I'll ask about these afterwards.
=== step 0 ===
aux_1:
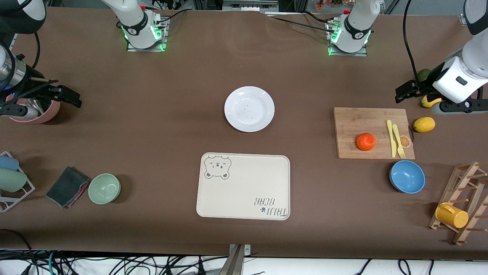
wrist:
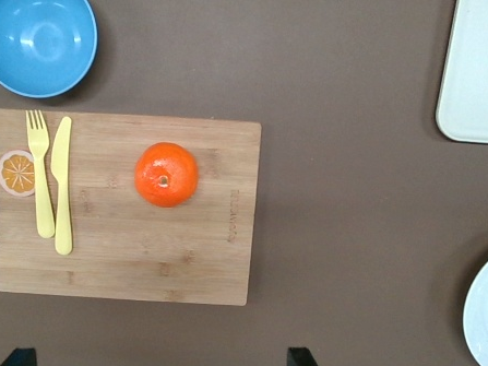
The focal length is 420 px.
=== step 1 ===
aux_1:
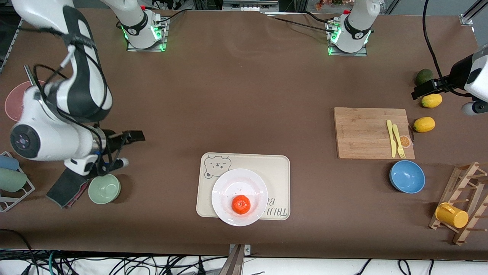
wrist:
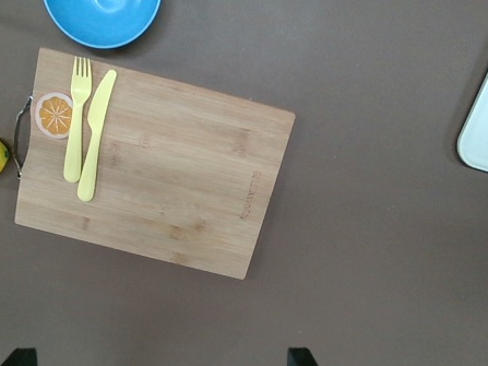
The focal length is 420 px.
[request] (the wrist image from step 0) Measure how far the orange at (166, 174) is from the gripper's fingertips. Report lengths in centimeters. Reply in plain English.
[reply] Close to 31.3 cm.
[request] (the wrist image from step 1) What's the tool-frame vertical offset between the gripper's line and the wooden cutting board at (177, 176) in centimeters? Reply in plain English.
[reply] 5.4 cm up in the tool frame.
